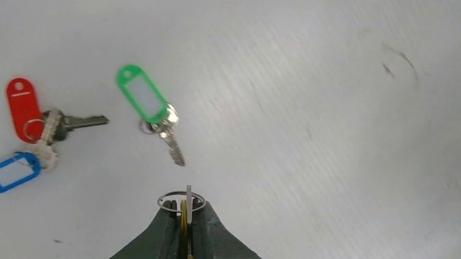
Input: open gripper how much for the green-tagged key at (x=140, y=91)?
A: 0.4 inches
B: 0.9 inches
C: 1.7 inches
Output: B: 0.9 inches
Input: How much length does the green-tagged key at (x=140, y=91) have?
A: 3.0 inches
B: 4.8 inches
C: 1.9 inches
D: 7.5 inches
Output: C: 1.9 inches
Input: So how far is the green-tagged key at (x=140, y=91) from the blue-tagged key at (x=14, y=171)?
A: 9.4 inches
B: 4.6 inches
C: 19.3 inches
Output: B: 4.6 inches
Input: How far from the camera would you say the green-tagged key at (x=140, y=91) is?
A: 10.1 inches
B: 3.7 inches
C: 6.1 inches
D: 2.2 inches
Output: A: 10.1 inches
